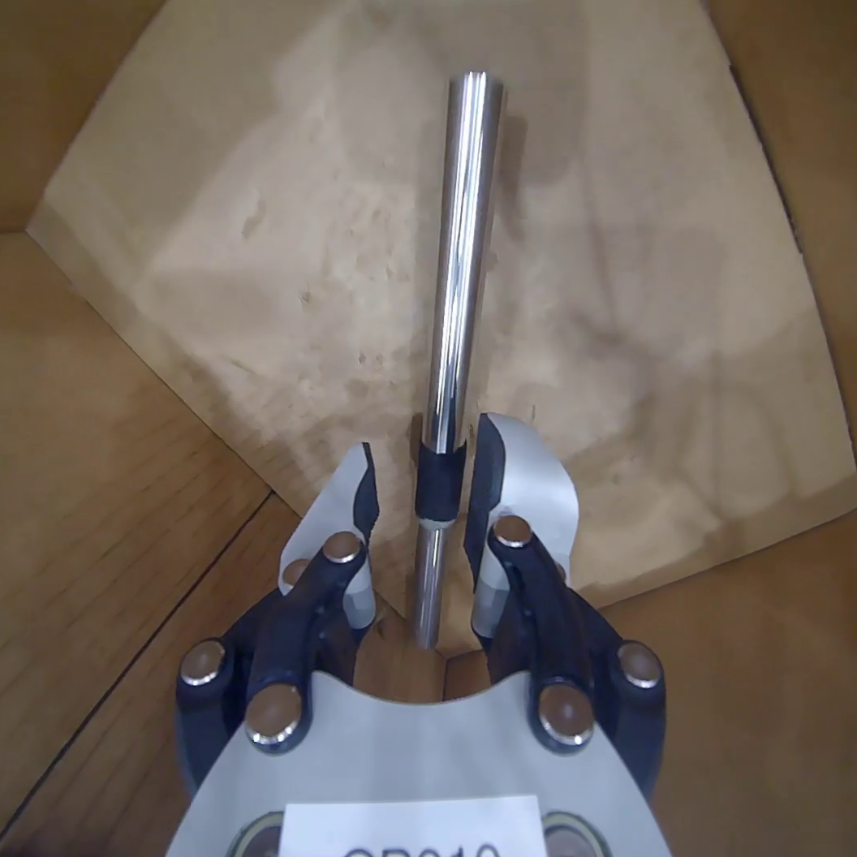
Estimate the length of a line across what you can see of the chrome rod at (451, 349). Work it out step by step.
Real span ≈ 21.5 cm
Opposite edges: (425, 647), (477, 72)
Span in pixels = √((477 − 425)² + (647 − 72)²) = 577 px
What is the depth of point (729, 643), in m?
0.157
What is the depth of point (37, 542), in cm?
10.5
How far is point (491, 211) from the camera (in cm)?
11.1
